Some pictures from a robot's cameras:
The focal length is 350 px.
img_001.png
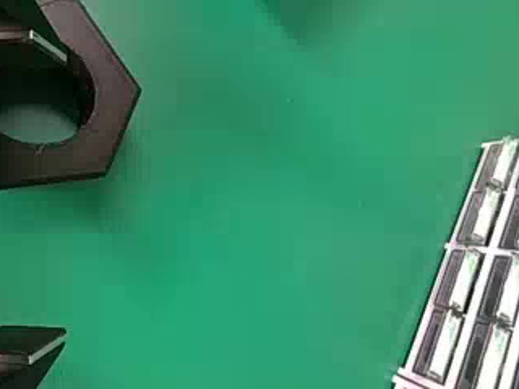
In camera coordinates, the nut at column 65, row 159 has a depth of 15.8 cm.
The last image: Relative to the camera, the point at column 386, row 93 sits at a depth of 37.9 cm.
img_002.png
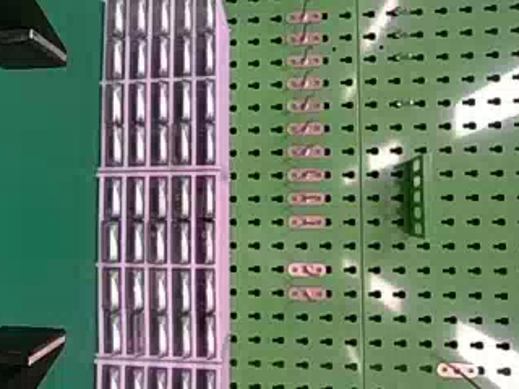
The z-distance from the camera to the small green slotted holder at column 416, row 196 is 70.7 cm.
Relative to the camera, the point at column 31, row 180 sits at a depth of 44.4 cm.
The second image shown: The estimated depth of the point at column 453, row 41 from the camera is 76.8 cm.
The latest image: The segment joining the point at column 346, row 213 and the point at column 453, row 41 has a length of 43.1 cm.
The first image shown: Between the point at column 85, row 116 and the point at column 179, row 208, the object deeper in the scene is the point at column 179, row 208.
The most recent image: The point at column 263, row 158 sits 76.6 cm from the camera.
